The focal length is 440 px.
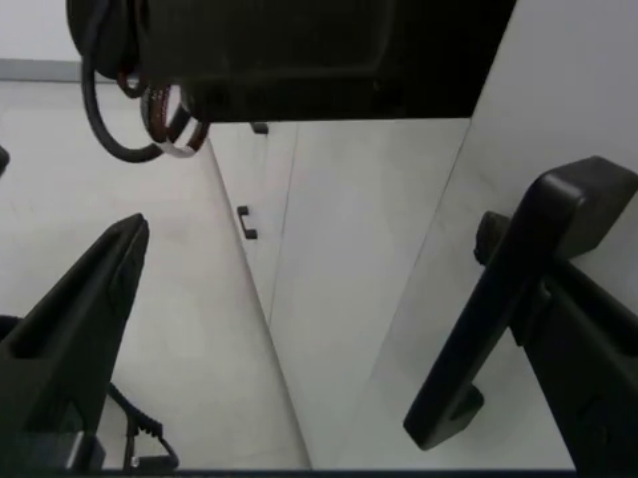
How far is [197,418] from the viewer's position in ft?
2.397

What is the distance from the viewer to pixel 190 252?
3.421ft

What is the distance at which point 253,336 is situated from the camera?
888mm

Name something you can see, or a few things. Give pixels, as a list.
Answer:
- handle [503, 286]

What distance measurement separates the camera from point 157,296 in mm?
920

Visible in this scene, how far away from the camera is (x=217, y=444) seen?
702mm

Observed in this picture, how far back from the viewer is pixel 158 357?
80.8 cm

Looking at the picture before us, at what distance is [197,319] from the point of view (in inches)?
35.25

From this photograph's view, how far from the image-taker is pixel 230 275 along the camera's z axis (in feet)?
3.279
